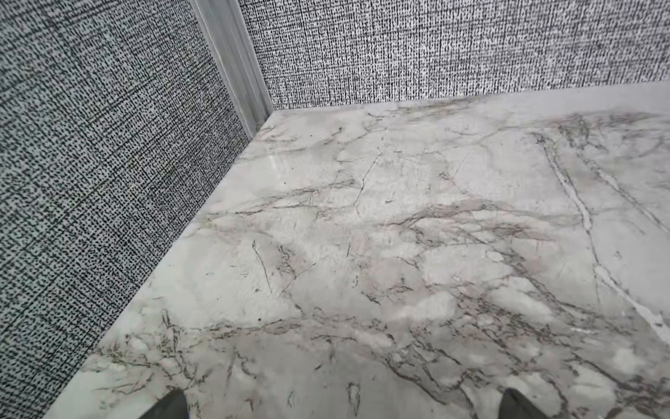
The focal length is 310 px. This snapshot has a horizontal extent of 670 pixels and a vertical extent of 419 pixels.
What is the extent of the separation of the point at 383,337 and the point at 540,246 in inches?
4.71

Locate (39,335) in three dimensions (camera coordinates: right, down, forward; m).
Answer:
(-0.231, 0.092, 0.236)

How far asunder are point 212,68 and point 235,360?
0.356 m

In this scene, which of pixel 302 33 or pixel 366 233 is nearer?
pixel 366 233

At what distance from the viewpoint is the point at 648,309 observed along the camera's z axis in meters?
0.169

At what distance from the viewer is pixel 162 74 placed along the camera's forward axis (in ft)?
1.133

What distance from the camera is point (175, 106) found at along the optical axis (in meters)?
0.359

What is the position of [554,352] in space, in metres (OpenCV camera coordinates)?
(0.116, 0.071, 0.163)

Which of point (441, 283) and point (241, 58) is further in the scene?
point (241, 58)

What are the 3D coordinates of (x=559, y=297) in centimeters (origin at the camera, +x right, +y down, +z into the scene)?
(13.1, 4.9, 18.2)

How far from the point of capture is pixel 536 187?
0.243 meters

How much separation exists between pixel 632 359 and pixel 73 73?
0.427 metres

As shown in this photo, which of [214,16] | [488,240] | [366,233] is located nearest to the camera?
[488,240]

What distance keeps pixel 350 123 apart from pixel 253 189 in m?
0.139

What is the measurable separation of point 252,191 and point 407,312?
19.4 cm

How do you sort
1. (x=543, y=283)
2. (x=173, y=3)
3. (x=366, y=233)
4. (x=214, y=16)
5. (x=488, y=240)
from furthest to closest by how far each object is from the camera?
1. (x=214, y=16)
2. (x=173, y=3)
3. (x=366, y=233)
4. (x=488, y=240)
5. (x=543, y=283)

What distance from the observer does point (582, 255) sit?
0.648ft

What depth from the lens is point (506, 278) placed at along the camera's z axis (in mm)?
196

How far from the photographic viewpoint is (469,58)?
384 millimetres

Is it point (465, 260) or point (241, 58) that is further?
point (241, 58)

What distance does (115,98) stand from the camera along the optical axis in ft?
0.979

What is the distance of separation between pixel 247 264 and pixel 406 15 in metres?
0.327

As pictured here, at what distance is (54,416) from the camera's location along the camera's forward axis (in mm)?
195
